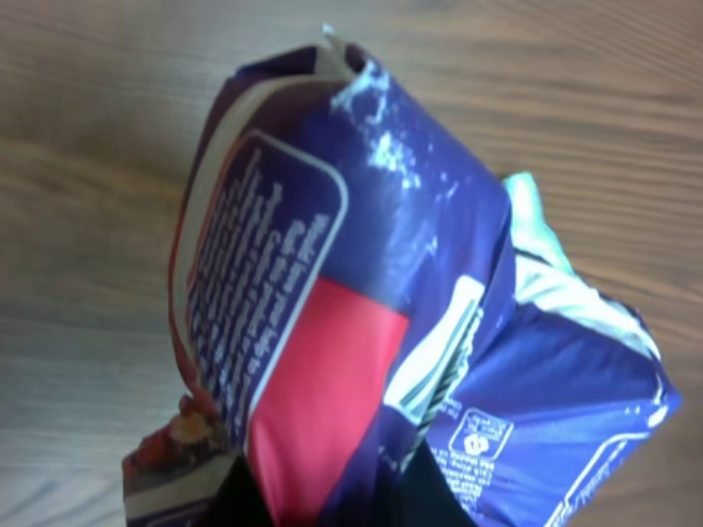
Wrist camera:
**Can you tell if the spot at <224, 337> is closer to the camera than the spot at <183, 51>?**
Yes.

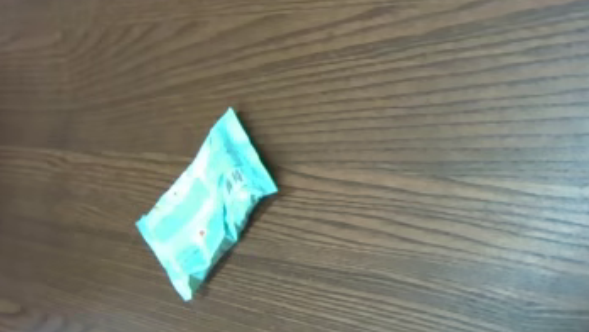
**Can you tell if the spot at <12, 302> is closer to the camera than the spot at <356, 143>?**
No.

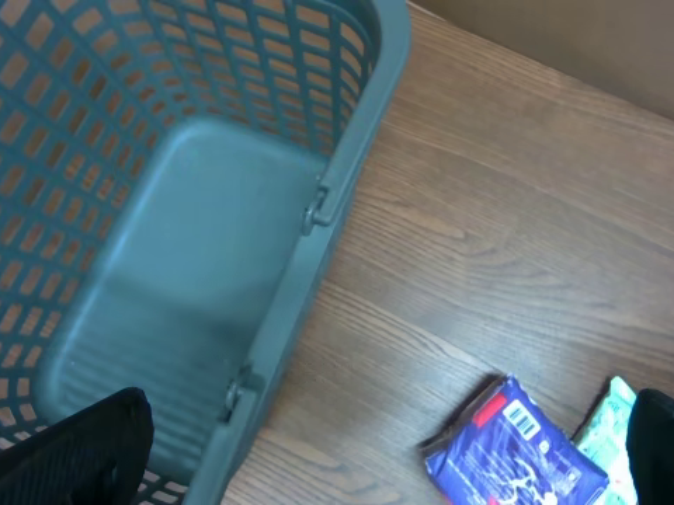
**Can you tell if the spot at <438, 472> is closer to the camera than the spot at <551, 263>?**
Yes.

